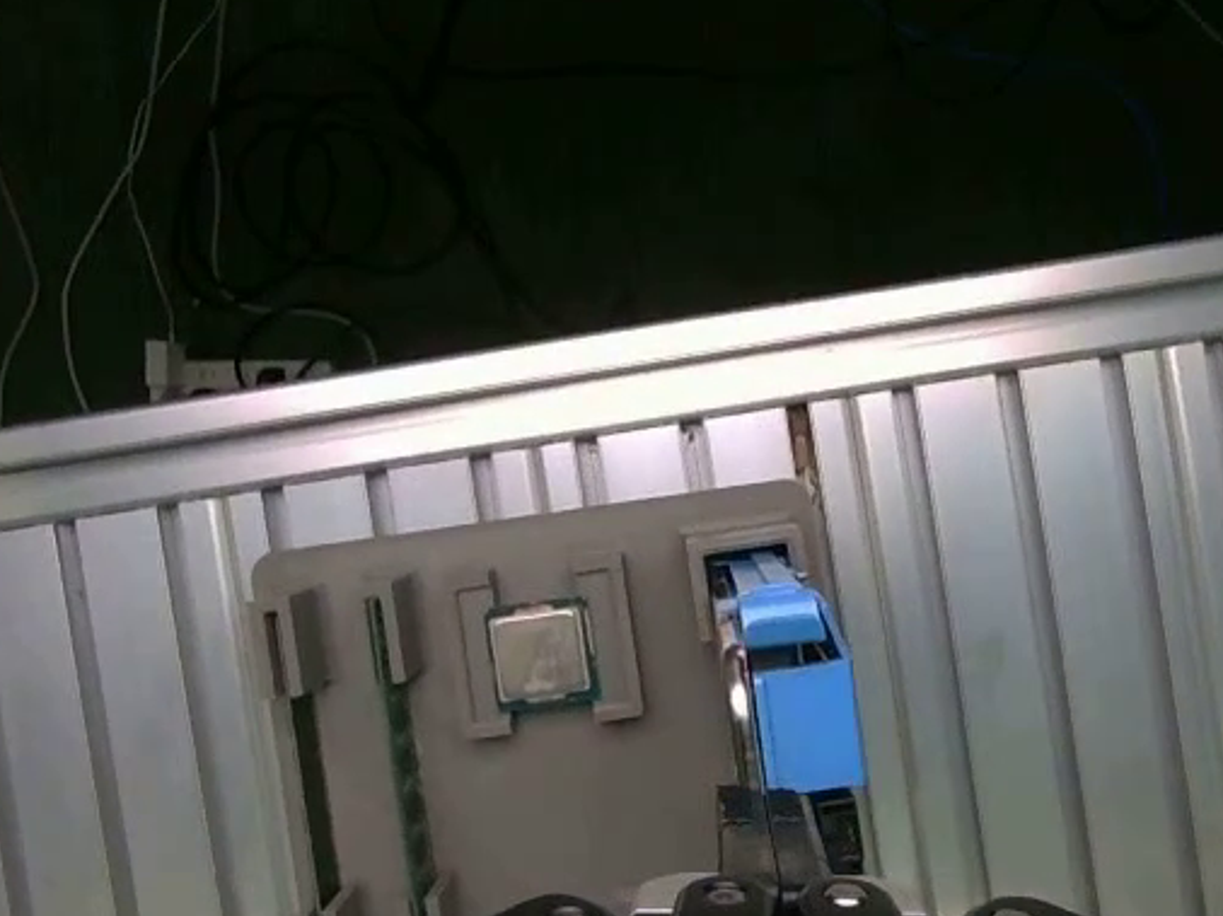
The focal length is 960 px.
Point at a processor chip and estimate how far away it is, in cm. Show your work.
Pixel: (540, 641)
Opposite edges: (535, 606), (548, 707)
Apparent size = √((548 − 535)² + (707 − 606)²) = 102 px
Actual size ≈ 3.6 cm
Distance from the camera = focal length × actual size / apparent size = 960 × 3.6 / 102 = 33.9 cm
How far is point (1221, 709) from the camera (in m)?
0.358
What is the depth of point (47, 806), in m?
0.356
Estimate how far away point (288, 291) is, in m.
1.202
